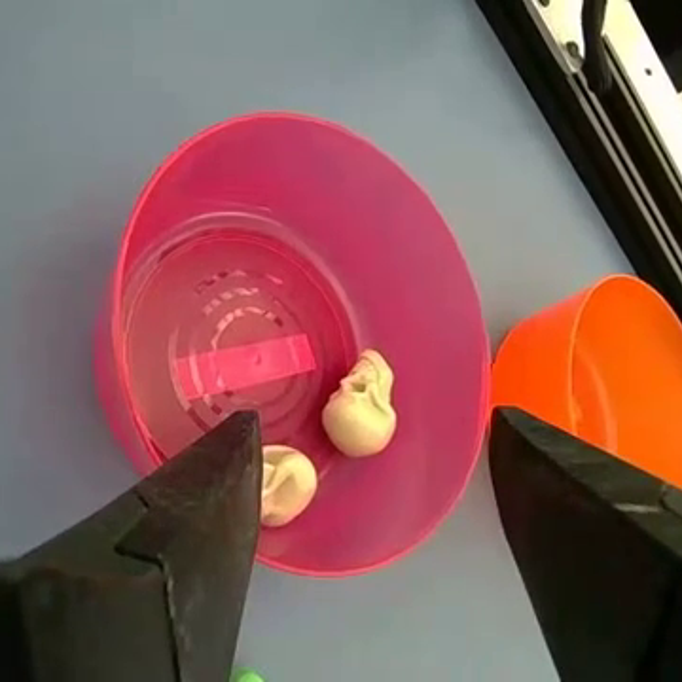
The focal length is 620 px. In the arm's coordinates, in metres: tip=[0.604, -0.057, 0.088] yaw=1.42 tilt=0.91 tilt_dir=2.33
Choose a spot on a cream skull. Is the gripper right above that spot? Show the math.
Cream skull: pixel (358, 413)
Where the gripper would land: (166, 476)
Offset right in the picture ≈ 0.053 m
Offset up in the picture ≈ 0.021 m
Picture right, in the arm's axes = (cos(yaw), sin(yaw)) = (cos(1.42), sin(1.42)) = (0.150, 0.989)
Picture up, in the arm's axes = (-sin(yaw), cos(yaw)) = (-0.989, 0.150)
Move = offset right · picture right + offset up · picture up = 0.053 · (0.150, 0.989) + 0.021 · (-0.989, 0.150) = (-0.013, 0.056) m
Goal = tip + move = (0.604, -0.057) + (-0.013, 0.056) = (0.591, -0.001) m
Length of the move = √((-0.013)² + 0.056²) = 0.057 m
Lined up (within 0.02 m)? 0.057 ≥ 0.02, so no
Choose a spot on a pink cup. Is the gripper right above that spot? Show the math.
Pink cup: pixel (290, 266)
Where the gripper would land: (166, 476)
Offset right in the picture ≈ 0.037 m
Offset up in the picture ≈ 0.071 m
Picture right, in the arm's axes = (cos(yaw), sin(yaw)) = (cos(1.42), sin(1.42)) = (0.150, 0.989)
Picture up, in the arm's axes = (-sin(yaw), cos(yaw)) = (-0.989, 0.150)
Move = offset right · picture right + offset up · picture up = 0.037 · (0.150, 0.989) + 0.071 · (-0.989, 0.150) = (-0.065, 0.047) m
Goal = tip + move = (0.604, -0.057) + (-0.065, 0.047) = (0.539, -0.010) m
Length of the move = √((-0.065)² + 0.047²) = 0.080 m
Lined up (within 0.02 m)? 0.080 ≥ 0.02, so no
